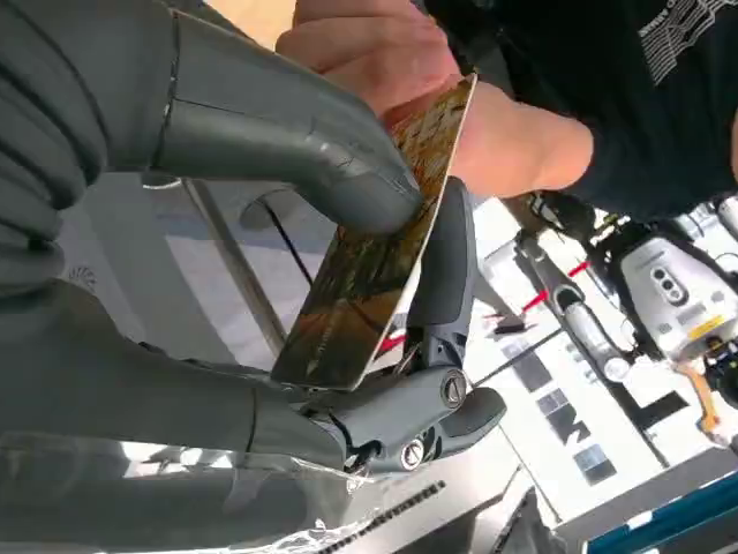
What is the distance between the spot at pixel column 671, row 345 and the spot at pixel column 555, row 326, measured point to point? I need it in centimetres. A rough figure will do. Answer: 387 centimetres
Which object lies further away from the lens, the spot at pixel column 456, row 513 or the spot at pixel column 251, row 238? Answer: the spot at pixel column 456, row 513
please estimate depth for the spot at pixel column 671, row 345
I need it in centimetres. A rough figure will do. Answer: 147 centimetres
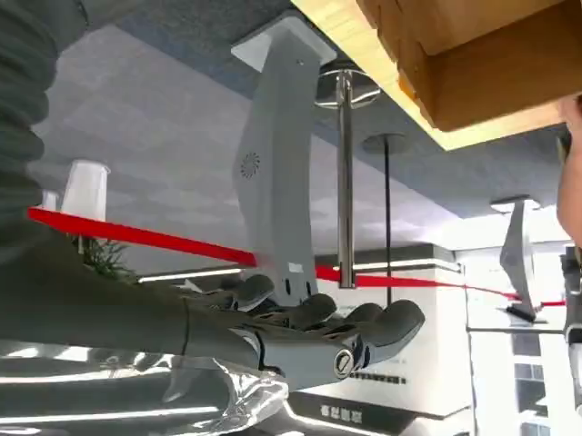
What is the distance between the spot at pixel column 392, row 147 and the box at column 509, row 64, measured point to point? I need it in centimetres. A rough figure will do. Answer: 211 centimetres
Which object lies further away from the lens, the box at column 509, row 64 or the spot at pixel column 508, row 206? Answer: the spot at pixel column 508, row 206
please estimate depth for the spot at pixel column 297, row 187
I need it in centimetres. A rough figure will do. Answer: 131 centimetres
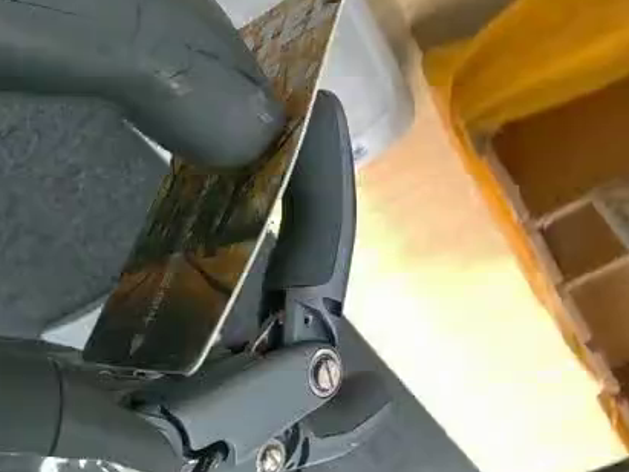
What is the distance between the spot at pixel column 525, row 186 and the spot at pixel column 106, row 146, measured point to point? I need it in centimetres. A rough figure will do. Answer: 100 centimetres
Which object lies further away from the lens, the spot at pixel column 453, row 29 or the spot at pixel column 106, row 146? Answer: the spot at pixel column 106, row 146
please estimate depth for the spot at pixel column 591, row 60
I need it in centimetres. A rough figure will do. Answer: 20 centimetres
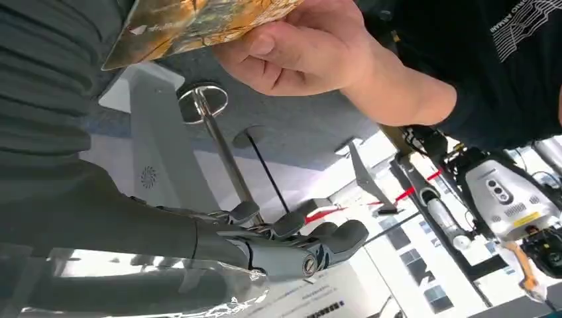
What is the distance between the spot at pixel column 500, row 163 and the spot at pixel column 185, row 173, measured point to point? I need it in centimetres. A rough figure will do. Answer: 148 centimetres
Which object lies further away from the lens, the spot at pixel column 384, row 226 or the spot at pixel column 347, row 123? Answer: the spot at pixel column 384, row 226
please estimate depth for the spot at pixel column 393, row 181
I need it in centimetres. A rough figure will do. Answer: 500 centimetres
